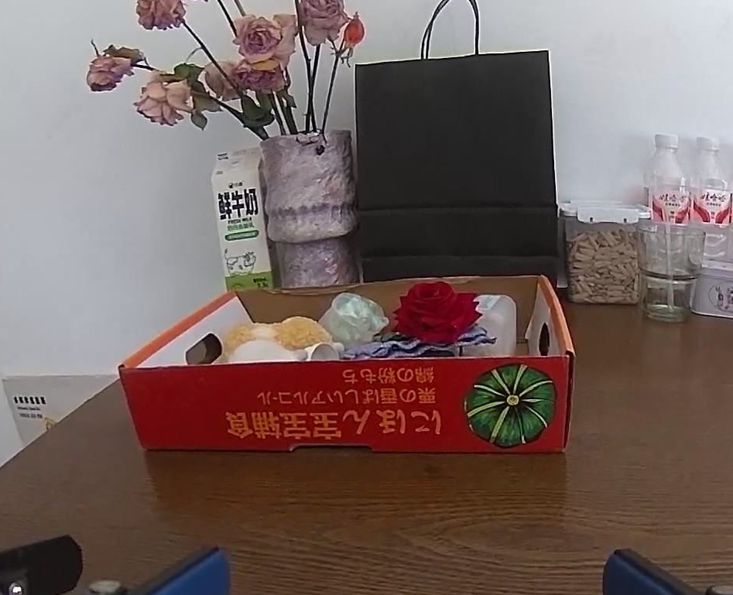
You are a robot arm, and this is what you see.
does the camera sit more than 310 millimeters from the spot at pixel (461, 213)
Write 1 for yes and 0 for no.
1

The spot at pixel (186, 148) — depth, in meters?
In camera coordinates, the spot at pixel (186, 148) has a depth of 0.929 meters.

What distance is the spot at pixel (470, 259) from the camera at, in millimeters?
The camera sees the spot at pixel (470, 259) at a depth of 731 millimeters.

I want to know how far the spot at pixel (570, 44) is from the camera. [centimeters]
From the viewpoint of this photo, the spot at pixel (570, 44) is 72.2 centimeters away.

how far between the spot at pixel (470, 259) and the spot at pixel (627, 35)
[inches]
The actual distance between the spot at pixel (470, 259) and the spot at pixel (627, 35) is close to 15.8 inches.

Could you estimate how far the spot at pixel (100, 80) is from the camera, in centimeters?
The spot at pixel (100, 80) sits 71.3 centimeters from the camera.

